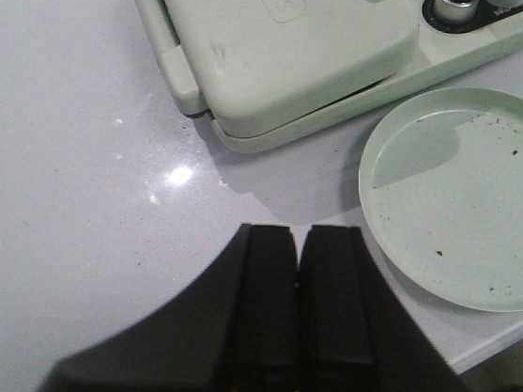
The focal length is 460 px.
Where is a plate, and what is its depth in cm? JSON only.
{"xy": [481, 188], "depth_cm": 37.1}
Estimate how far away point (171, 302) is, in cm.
8.0
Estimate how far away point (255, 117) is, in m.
0.321
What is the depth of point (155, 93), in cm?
44.0
